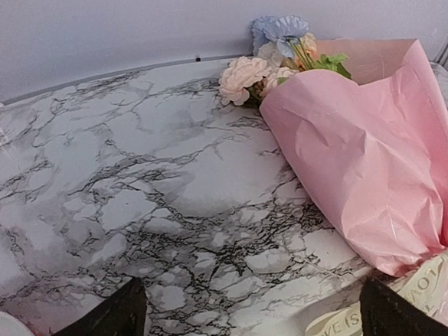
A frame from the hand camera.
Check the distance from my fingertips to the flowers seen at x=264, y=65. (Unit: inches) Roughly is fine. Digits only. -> 11
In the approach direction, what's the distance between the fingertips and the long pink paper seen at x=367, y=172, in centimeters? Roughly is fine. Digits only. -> 11
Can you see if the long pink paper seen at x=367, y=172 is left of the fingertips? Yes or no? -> No.
